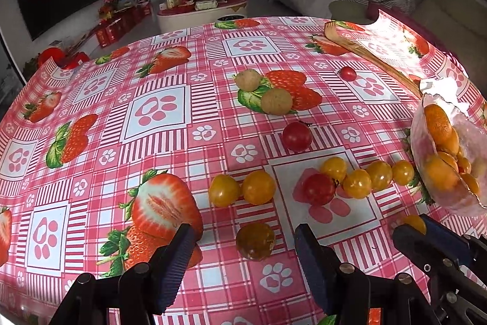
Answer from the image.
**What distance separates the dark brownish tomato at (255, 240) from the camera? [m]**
0.111 meters

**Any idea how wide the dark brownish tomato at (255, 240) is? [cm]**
2.2 centimeters

